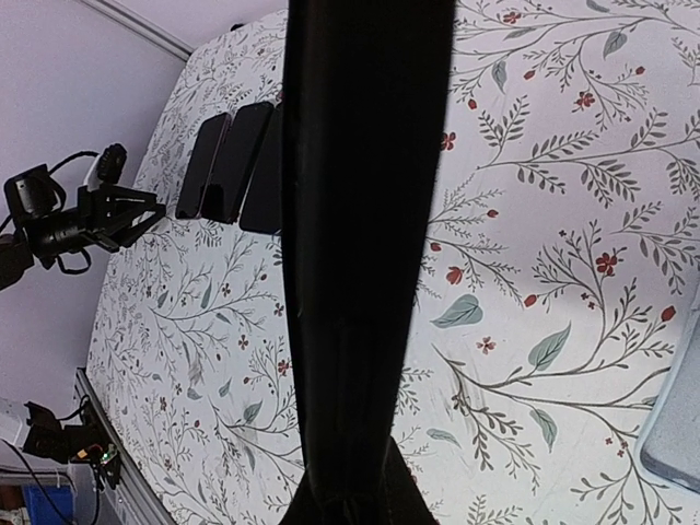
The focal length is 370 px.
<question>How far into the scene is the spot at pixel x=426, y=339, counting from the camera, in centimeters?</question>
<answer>Roughly 23.5 cm from the viewpoint.</answer>
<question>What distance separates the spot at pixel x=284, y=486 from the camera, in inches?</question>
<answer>The camera is 10.6 in from the spot at pixel x=284, y=486.</answer>
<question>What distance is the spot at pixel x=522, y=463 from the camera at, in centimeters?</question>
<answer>It's about 17.9 cm away.</answer>
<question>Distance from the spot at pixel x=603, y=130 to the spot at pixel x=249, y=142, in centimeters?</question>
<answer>About 34.0 cm, straight-line.</answer>
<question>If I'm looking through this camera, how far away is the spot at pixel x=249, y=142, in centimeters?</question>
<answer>The camera is 38.8 cm from the spot at pixel x=249, y=142.</answer>
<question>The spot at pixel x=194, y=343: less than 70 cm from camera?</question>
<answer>yes</answer>
